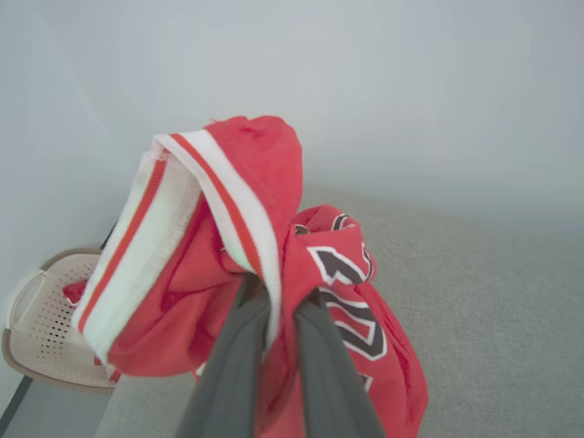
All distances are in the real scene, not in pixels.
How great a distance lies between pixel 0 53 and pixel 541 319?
0.756m

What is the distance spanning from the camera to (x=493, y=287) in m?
0.365

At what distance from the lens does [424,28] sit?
32.8 cm

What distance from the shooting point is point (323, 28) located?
35.6cm

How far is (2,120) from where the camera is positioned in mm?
398

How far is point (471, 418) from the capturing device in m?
0.287

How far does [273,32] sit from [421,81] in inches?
7.89

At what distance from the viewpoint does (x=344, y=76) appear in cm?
39.9

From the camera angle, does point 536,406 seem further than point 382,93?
No

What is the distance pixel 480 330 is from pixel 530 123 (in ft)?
0.893

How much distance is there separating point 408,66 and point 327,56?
0.335 ft

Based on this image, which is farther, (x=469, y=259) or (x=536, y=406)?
(x=469, y=259)

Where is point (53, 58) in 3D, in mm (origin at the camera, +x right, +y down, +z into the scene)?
(-370, -249, 431)

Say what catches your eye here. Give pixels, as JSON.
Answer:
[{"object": "cream basket", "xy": [42, 317]}, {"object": "small red cloth", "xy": [75, 291]}]

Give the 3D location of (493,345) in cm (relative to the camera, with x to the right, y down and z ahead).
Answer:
(21.6, 13.6, 32.6)

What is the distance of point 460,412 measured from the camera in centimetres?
28.9

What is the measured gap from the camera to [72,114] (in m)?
0.506

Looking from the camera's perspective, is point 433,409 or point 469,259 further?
point 469,259
